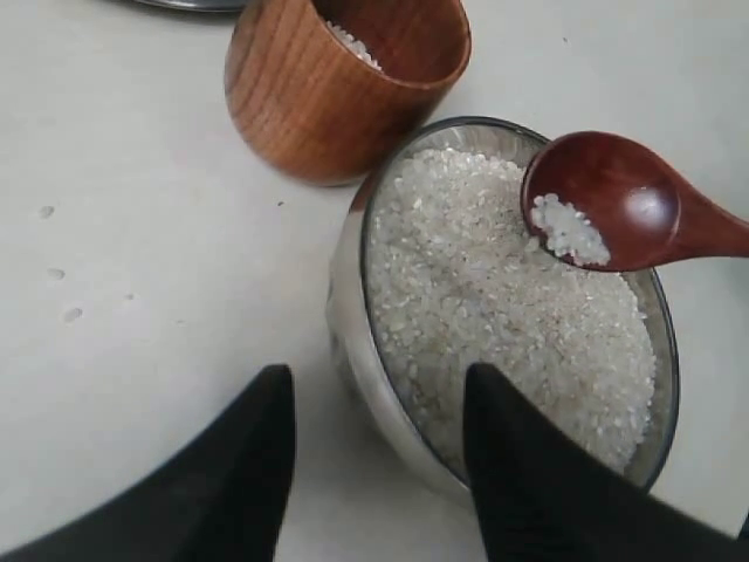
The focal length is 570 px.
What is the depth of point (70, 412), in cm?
16.9
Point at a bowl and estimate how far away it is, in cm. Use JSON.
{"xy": [321, 114], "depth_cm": 18.5}
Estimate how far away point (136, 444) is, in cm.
17.5
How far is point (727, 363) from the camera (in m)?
0.35
